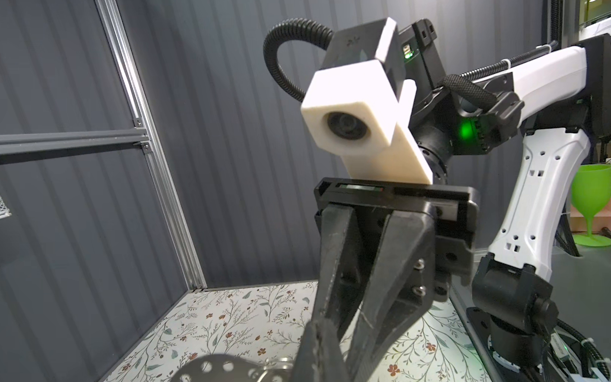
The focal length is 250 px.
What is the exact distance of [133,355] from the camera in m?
0.571

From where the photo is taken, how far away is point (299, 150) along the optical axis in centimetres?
66.8

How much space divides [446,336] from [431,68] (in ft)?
1.412

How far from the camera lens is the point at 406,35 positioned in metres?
0.173

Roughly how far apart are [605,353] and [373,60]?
0.549m

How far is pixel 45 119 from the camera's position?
52.3 centimetres

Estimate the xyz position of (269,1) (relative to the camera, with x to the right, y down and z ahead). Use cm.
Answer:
(-8.3, -41.7, 59.5)

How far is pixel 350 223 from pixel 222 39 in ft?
2.161

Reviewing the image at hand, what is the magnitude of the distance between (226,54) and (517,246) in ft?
2.305

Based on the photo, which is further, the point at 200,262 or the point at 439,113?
the point at 200,262

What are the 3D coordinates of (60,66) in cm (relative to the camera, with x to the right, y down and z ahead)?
(-52.0, -24.7, 56.0)

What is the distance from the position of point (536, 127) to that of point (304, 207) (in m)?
0.509

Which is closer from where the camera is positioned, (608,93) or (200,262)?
(608,93)

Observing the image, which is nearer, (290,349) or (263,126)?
(290,349)

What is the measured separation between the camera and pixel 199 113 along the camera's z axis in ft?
2.306

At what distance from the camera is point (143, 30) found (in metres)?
0.678

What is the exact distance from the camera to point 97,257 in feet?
1.909

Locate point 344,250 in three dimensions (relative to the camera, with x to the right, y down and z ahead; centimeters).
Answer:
(2.3, 3.2, 14.4)

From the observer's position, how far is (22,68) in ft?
1.644

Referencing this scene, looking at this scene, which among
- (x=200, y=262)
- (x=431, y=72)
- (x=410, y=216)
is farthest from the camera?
(x=200, y=262)

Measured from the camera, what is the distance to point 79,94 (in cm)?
59.0

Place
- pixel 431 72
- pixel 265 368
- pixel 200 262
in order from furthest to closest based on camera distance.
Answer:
1. pixel 200 262
2. pixel 431 72
3. pixel 265 368

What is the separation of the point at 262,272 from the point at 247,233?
0.416ft
